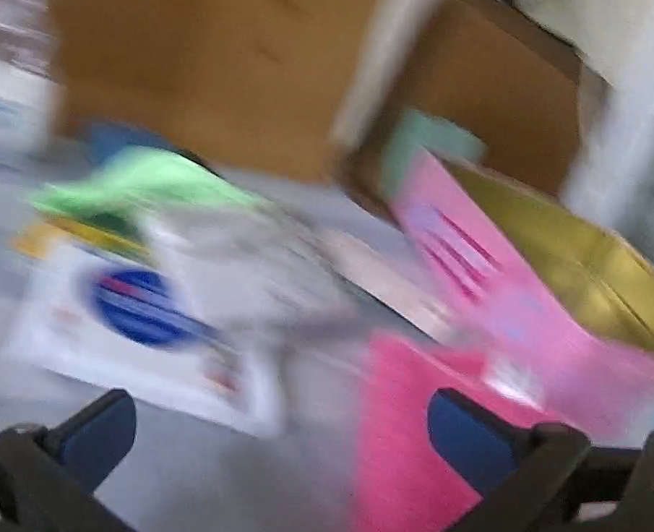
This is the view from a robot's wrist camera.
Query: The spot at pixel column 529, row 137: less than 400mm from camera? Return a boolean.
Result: False
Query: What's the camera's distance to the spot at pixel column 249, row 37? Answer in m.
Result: 0.481m.
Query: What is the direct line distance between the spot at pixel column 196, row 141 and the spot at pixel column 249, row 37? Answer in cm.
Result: 11.8cm.
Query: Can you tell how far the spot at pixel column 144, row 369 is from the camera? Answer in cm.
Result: 20.0cm.
